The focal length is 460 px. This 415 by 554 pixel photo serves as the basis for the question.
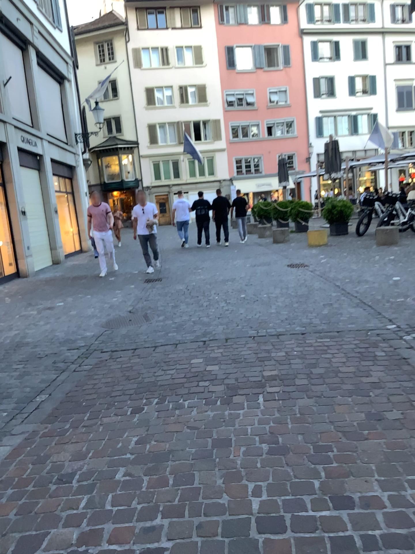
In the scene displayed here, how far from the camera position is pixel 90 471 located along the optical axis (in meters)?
2.31

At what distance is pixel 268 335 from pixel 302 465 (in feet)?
7.07

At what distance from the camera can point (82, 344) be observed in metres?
4.71

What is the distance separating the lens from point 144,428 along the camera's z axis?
8.84 feet

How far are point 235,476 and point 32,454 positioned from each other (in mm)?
1207

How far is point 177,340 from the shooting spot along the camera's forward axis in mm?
4457

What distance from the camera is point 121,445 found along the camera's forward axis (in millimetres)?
2525

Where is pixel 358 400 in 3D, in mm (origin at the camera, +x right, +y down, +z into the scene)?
(904, 767, 2748)

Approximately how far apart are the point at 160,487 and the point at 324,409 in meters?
1.08

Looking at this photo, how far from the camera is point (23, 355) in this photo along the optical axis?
14.9 feet

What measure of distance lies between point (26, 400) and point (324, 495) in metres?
2.36

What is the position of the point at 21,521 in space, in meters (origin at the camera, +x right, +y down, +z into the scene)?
(-0.80, 1.08, 2.00)

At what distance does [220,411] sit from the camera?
2797mm

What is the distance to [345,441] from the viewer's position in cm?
230

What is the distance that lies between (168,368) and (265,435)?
4.64 ft

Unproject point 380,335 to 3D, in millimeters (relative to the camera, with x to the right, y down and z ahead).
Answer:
(1485, 550, 3955)

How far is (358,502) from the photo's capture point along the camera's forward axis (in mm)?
1846
